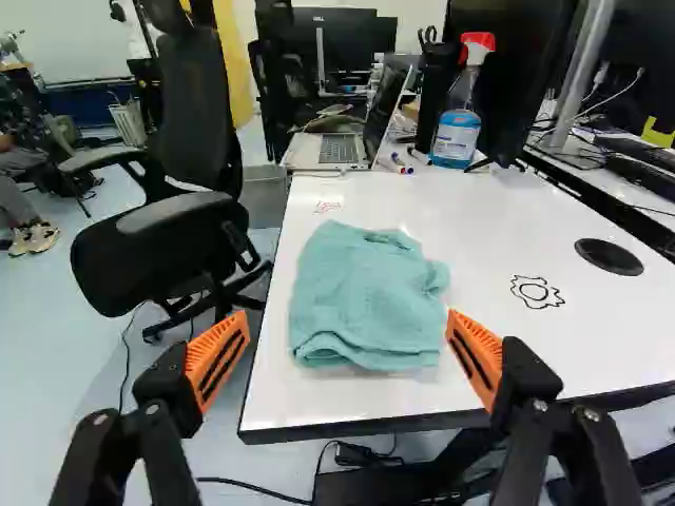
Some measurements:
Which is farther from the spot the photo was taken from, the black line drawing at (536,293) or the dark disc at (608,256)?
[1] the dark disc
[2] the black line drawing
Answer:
[1] the dark disc
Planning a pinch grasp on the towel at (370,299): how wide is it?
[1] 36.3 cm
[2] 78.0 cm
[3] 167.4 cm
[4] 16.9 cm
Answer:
[4] 16.9 cm
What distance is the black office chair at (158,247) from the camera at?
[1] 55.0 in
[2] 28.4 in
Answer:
[2] 28.4 in
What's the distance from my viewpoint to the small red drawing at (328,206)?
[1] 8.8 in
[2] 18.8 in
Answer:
[2] 18.8 in
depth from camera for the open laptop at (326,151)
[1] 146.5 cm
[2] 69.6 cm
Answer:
[2] 69.6 cm
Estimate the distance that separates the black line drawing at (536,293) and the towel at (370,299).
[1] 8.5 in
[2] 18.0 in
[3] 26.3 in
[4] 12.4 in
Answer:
[1] 8.5 in
